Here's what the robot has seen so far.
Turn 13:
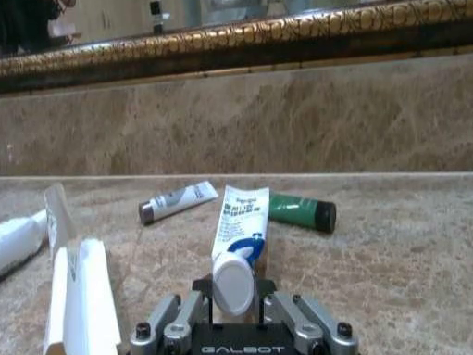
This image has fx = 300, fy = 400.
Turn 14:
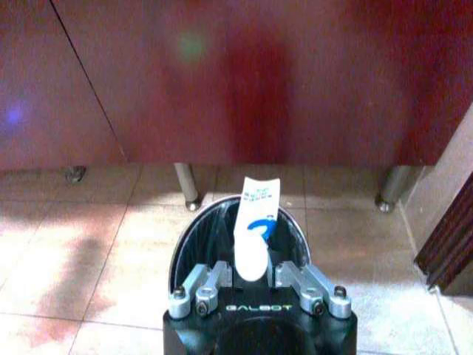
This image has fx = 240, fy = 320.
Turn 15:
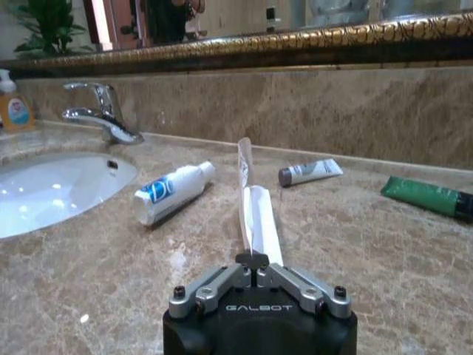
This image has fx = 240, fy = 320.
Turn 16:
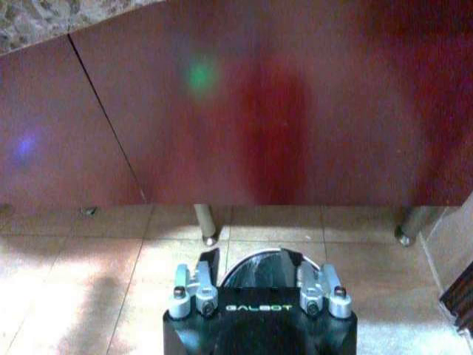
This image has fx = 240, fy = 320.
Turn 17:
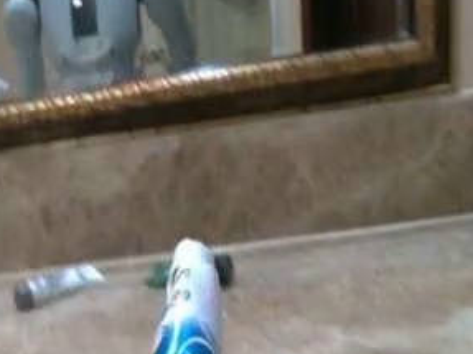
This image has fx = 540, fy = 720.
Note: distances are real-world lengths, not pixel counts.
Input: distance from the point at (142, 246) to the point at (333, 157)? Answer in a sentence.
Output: Measured in 3D, the distance from the point at (142, 246) to the point at (333, 157) is 0.266 meters.
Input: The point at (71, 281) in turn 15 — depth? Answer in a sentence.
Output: The point at (71, 281) in turn 15 lies at roughly 0.258 meters from the camera.
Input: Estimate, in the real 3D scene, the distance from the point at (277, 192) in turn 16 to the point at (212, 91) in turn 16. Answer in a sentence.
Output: As the crow flies, the point at (277, 192) in turn 16 to the point at (212, 91) in turn 16 is 0.241 meters.
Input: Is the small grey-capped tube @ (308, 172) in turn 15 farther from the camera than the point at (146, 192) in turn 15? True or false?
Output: True
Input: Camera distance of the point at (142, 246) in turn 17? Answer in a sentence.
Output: In camera coordinates, the point at (142, 246) in turn 17 has a depth of 0.717 meters.
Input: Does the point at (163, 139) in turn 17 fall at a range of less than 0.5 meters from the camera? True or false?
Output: False
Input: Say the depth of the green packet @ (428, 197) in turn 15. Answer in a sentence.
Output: The z-distance from the camera to the green packet @ (428, 197) in turn 15 is 0.310 meters.
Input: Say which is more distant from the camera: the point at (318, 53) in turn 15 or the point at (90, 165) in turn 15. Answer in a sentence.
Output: Out of the point at (318, 53) in turn 15 and the point at (90, 165) in turn 15, the one further from the camera is the point at (90, 165) in turn 15.
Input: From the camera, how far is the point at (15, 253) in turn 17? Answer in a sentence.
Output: The image puts the point at (15, 253) in turn 17 at a depth of 0.703 meters.
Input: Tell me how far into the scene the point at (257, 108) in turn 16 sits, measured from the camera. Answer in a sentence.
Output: The depth at the point at (257, 108) in turn 16 is 0.440 meters.
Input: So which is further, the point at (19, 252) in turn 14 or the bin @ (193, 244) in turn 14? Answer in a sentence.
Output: Between the point at (19, 252) in turn 14 and the bin @ (193, 244) in turn 14, the more distant from the lens is the point at (19, 252) in turn 14.
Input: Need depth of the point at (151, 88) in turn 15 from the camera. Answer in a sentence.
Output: From where the picture was taken, the point at (151, 88) in turn 15 is about 0.659 meters away.
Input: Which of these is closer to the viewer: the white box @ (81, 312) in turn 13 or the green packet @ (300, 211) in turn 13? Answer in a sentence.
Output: Comparing the white box @ (81, 312) in turn 13 and the green packet @ (300, 211) in turn 13, the smaller distance from the camera belongs to the white box.
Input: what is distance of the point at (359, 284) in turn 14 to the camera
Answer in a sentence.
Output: From where the picture was taken, the point at (359, 284) in turn 14 is about 0.612 meters away.
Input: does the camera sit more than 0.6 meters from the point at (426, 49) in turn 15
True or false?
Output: False
